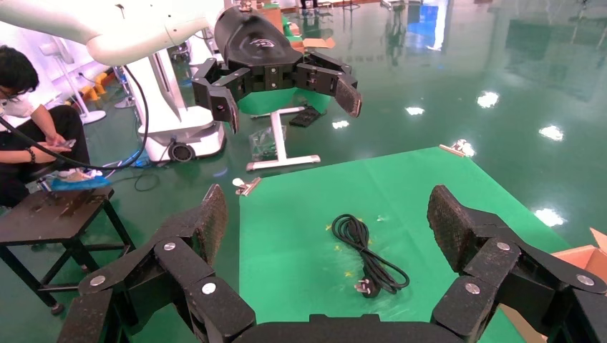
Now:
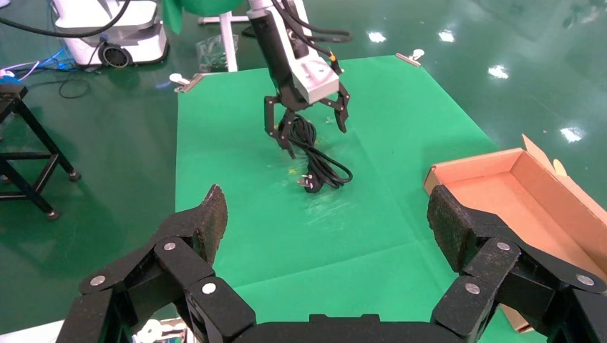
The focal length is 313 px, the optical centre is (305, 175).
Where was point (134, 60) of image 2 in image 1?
[196, 154]
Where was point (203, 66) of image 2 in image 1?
[255, 156]
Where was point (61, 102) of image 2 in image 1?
[135, 195]
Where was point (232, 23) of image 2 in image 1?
[281, 115]
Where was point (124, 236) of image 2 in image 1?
[181, 325]
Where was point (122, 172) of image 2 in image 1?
hidden
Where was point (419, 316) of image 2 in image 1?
out of view
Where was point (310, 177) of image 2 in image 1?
[367, 282]
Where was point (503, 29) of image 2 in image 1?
[547, 97]
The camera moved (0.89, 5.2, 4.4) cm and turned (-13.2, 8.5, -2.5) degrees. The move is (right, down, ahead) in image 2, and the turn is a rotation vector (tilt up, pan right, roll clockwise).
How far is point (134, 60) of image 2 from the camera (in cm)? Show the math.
In image 1: (196, 154)
Lens distortion: small
Corrected for the turn = (196, 154) rotated by (13.2, -8.5, 2.5) degrees = (137, 68)
Parallax in y = 68 - 60 = 8 px, too small to triangulate
Depth ≈ 216.3 cm
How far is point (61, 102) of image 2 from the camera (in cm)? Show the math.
In image 1: (135, 195)
Lens distortion: small
Corrected for the turn = (135, 195) rotated by (13.2, -8.5, 2.5) degrees = (66, 111)
Parallax in y = 111 - 102 = 9 px, too small to triangulate
Depth ≈ 188.0 cm
